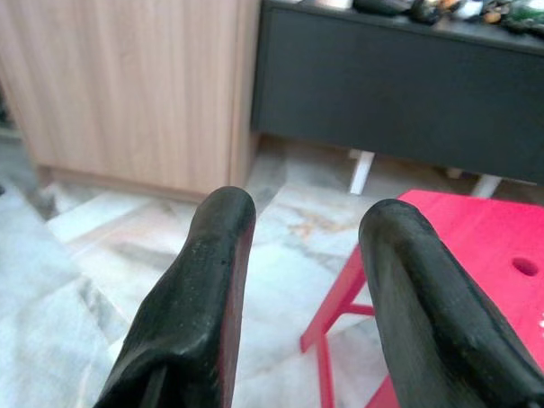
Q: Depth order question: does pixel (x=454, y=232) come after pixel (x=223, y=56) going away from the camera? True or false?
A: False
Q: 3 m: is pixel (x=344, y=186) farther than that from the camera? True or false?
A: False
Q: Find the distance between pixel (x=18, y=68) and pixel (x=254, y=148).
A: Around 0.643 m
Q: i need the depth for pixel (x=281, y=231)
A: Around 1.057 m
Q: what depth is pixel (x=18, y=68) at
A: Around 0.842 m
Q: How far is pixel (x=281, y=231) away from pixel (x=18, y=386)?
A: Around 0.670 m
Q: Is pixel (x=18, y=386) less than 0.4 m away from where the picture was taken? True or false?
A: False
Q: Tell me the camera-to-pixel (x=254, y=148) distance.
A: Around 1.188 m
